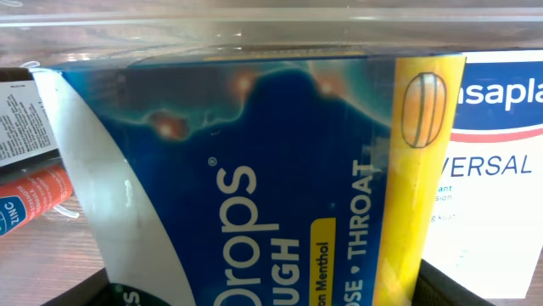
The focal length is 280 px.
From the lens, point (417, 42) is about 13.2 centimeters away.
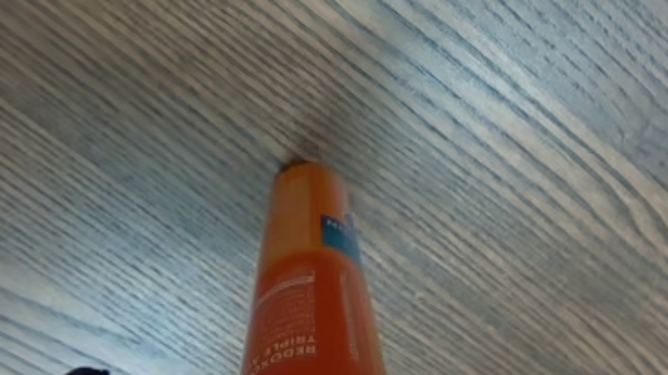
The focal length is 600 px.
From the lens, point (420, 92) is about 19.8 centimeters away.
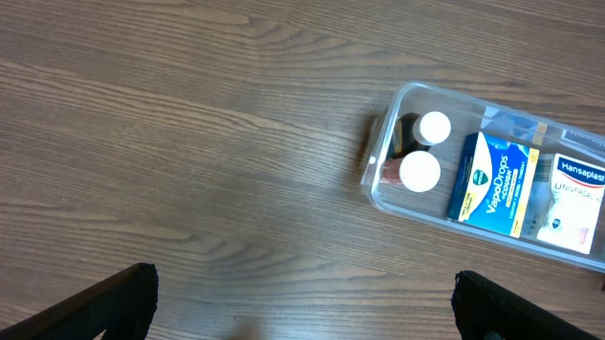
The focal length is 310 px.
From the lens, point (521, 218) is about 37.2 centimeters away.
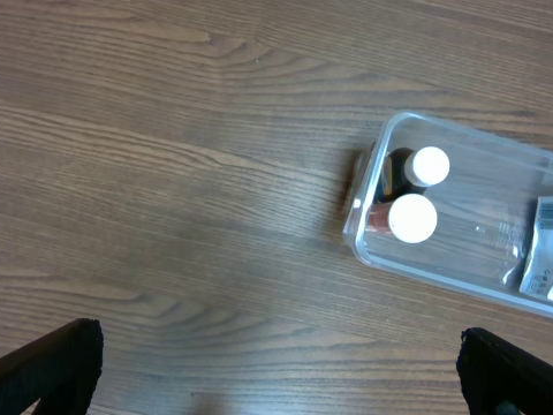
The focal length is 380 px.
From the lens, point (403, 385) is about 39.9 centimeters away.
